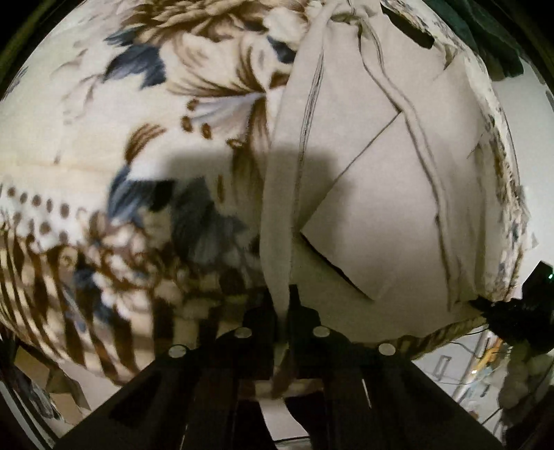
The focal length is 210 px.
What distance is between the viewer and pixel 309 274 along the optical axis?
140mm

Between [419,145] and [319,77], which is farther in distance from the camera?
[419,145]

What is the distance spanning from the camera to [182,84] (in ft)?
0.387

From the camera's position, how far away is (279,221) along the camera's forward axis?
0.131 metres

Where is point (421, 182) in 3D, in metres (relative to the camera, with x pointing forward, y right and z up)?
(0.159, 0.132, 0.049)

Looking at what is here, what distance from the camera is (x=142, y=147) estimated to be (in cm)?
11.3

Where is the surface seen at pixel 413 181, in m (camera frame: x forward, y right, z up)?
(0.158, 0.122, 0.048)

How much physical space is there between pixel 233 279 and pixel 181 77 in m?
0.157

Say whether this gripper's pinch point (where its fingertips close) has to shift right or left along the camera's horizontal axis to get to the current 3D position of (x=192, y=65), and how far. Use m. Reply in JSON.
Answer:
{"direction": "left", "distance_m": 0.067}

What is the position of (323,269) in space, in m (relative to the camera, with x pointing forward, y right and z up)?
(0.143, 0.031, -0.024)

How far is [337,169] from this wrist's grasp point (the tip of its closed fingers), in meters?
0.092

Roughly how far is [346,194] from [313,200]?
2.7 centimetres

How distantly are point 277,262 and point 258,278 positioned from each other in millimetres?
17

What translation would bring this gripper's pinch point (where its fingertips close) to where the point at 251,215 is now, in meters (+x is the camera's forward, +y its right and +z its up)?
(0.001, -0.016, 0.047)

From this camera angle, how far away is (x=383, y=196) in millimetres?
152

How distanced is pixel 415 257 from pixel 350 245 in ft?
0.245

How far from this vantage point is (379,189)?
0.151 meters

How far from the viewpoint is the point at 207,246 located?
4.87 inches

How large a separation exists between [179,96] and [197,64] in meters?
0.034

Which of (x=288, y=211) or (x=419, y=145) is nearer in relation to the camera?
(x=288, y=211)

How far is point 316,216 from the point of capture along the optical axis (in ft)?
0.463

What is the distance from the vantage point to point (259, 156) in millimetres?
130

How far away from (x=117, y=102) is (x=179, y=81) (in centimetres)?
5.0

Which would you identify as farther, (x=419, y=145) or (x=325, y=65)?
(x=419, y=145)

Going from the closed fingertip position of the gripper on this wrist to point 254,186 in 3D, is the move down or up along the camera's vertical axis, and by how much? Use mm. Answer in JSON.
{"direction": "up", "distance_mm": 66}
